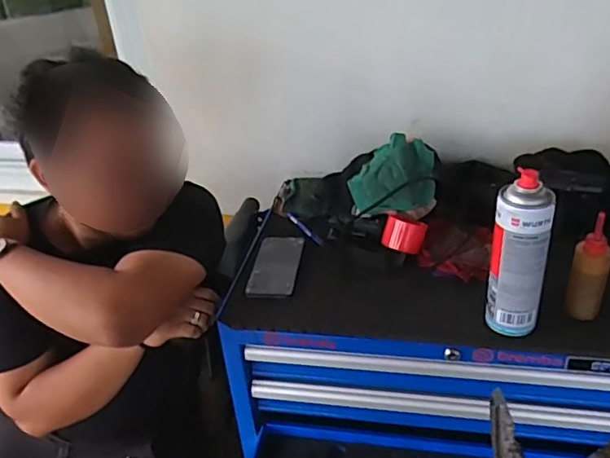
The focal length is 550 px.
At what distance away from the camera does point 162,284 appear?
0.817m

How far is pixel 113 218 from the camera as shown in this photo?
0.825 m

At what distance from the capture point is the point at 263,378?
876 mm

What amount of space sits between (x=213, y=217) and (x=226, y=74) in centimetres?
38.8

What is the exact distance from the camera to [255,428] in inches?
35.77

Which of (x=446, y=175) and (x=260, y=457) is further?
(x=446, y=175)

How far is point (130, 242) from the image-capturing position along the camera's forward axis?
867mm

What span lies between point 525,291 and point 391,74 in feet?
2.167

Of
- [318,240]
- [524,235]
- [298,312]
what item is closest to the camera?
[524,235]

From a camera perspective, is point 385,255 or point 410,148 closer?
point 385,255

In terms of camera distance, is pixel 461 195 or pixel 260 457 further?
pixel 461 195

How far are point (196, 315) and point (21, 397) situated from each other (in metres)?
0.322

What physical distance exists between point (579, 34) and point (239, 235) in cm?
75.5

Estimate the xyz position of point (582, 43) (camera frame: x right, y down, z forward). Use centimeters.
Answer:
(52.8, -35.2, 105.1)

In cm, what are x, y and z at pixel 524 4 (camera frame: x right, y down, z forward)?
(42.6, -43.5, 107.2)

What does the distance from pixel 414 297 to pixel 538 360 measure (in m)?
0.190

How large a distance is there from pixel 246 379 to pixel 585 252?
1.717 ft

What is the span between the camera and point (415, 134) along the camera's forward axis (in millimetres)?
1158

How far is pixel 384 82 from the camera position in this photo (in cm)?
121.8

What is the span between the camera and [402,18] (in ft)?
3.816

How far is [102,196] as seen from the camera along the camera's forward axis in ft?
2.612

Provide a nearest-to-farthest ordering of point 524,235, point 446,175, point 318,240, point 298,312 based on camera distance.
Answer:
1. point 524,235
2. point 298,312
3. point 318,240
4. point 446,175

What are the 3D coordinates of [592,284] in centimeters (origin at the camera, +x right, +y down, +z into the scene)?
(37.8, 7.2, 72.8)
